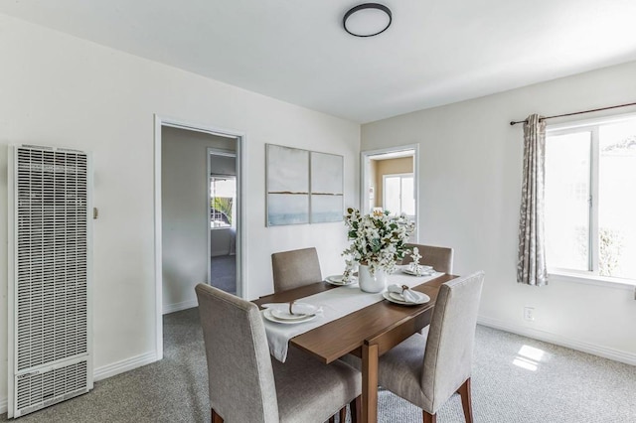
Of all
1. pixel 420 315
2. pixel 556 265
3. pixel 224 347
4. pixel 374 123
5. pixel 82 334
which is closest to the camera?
pixel 224 347

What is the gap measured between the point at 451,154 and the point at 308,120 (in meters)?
1.75

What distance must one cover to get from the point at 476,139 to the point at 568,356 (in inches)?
86.5

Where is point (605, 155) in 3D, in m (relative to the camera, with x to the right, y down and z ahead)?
(2.56, -0.50, 2.75)

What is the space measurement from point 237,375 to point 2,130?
213 centimetres

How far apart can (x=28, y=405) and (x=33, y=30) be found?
2393 millimetres

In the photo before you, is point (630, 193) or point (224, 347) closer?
point (224, 347)

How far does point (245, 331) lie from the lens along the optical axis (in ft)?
3.82

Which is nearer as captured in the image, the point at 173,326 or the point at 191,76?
the point at 191,76

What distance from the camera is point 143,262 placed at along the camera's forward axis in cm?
250

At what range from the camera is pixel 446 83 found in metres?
2.99

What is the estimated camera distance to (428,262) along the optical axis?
278 cm

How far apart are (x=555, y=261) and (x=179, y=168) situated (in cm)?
422

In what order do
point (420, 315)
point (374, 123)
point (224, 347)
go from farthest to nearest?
point (374, 123)
point (420, 315)
point (224, 347)

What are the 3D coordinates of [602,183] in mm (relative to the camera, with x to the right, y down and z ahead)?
(2542, -253, 2762)

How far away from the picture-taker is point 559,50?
2.34 metres

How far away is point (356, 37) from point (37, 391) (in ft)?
10.2

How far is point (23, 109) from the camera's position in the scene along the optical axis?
6.58 ft

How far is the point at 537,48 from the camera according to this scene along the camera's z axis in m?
2.30

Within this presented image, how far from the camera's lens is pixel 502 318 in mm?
3209

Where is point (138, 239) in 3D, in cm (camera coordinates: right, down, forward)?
(-144, 23, 247)

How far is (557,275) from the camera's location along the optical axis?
2.88 meters

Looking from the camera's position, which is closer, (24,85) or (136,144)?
(24,85)
